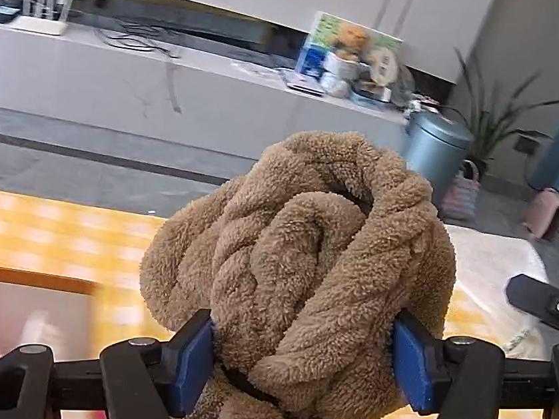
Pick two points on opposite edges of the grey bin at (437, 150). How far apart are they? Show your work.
Real size ≈ 21.3 cm
Edges: (406, 142), (458, 170)
Size in pixels = √((458 − 406)² + (170 − 142)²) = 59 px
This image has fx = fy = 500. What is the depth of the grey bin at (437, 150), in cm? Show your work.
Distance from the camera = focal length × real size / size in pixels = 500 × 21.3 / 59 = 180.5 cm
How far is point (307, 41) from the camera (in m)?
1.810
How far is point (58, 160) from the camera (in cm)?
132.4
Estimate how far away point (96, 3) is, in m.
1.574
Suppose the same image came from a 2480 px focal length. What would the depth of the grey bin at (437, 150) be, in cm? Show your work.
Distance from the camera = focal length × real size / size in pixels = 2480 × 21.3 / 59 = 895.3 cm
